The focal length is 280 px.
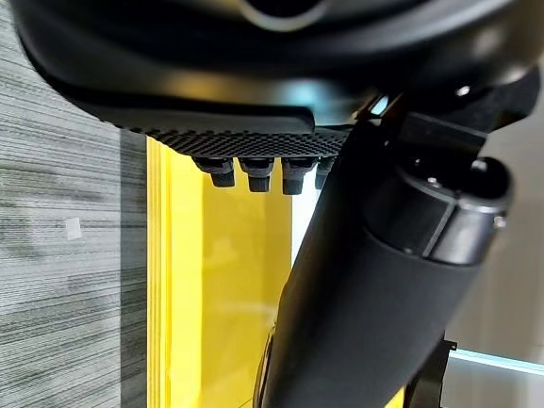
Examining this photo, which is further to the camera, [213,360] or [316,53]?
[213,360]

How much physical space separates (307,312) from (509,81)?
2.82 inches

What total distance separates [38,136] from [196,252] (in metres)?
0.33

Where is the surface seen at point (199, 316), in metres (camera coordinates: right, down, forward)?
(-0.147, 0.228, 0.575)

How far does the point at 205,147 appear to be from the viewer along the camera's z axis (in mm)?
93

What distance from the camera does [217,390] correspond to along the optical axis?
61.0 cm

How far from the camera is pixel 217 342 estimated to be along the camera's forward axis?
61.1 centimetres

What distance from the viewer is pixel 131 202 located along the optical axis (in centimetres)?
61.4

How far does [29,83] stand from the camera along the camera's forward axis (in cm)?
47.6

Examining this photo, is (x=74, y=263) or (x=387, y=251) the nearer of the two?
(x=387, y=251)

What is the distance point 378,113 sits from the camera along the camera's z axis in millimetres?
64

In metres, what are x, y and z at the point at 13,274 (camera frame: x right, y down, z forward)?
(-0.415, 0.114, 0.463)

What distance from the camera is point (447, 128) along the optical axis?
0.06 metres

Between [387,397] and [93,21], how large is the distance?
11.5cm

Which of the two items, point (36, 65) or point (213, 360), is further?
point (213, 360)

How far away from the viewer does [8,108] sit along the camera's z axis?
45.6cm

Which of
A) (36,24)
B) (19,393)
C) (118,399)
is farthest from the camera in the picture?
(118,399)

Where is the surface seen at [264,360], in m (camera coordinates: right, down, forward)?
(-0.003, 0.059, 0.106)

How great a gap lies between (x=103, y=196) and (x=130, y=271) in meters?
0.17

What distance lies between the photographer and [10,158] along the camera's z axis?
45.9 cm

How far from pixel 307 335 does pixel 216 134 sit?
0.07m

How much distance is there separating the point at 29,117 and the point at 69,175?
10.6 centimetres

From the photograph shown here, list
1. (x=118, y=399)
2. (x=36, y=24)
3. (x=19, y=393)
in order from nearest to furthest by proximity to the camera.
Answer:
(x=36, y=24) → (x=19, y=393) → (x=118, y=399)
